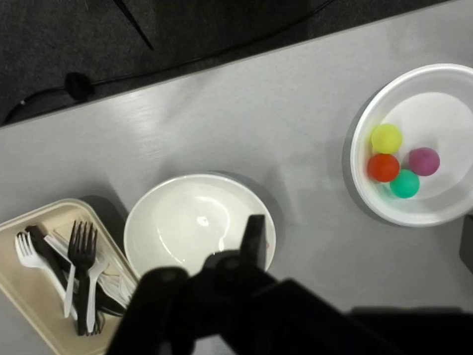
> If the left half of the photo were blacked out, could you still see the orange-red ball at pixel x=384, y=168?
Yes.
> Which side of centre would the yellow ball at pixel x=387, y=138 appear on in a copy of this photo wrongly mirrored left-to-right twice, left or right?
Right.
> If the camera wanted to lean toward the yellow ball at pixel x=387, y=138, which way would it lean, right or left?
Right.
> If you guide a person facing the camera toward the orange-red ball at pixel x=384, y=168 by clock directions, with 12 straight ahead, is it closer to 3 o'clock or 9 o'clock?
9 o'clock.
